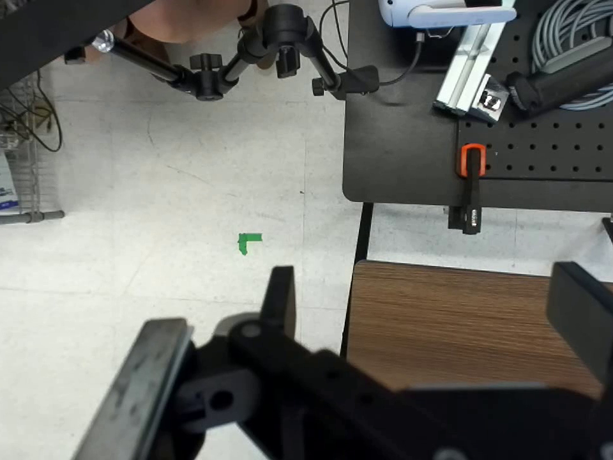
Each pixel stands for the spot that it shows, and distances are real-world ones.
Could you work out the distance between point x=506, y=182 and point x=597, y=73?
15.2 centimeters.
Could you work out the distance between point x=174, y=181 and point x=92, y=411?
86.1 centimeters.
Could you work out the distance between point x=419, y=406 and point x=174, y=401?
4.9 centimeters.
